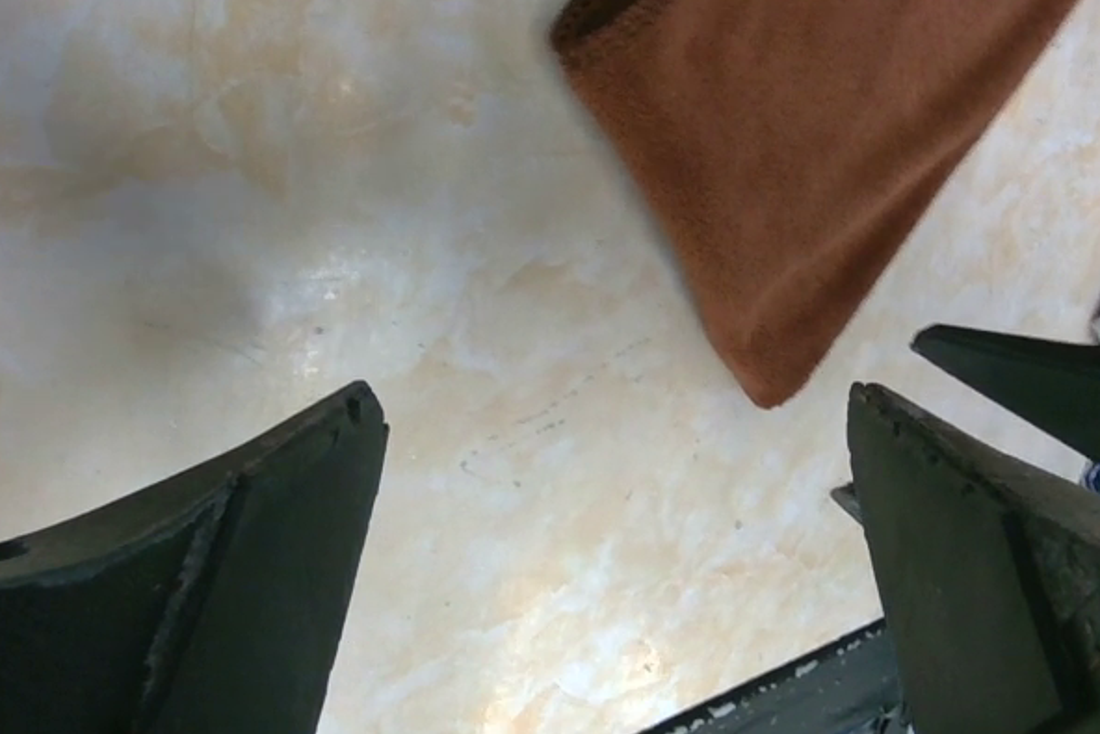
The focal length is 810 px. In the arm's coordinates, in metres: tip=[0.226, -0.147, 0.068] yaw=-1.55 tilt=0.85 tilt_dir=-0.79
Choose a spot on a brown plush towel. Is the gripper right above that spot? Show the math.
Brown plush towel: pixel (799, 39)
Where the gripper would land: (452, 317)
Offset right in the image: about 0.108 m
Offset up in the image: about 0.064 m
Image right, in the arm's axes = (cos(yaw), sin(yaw)) = (cos(-1.55), sin(-1.55)) = (0.021, -1.000)
Image up, in the arm's axes = (-sin(yaw), cos(yaw)) = (1.000, 0.021)
Move = offset right * image right + offset up * image up = 0.108 * (0.021, -1.000) + 0.064 * (1.000, 0.021) = (0.066, -0.107) m
Target = tip + move = (0.226, -0.147) + (0.066, -0.107) = (0.292, -0.254) m
Length of the move = sqrt(0.066^2 + (-0.107)^2) = 0.126 m
Lined up (within 0.02 m)? 0.126 >= 0.02, so no
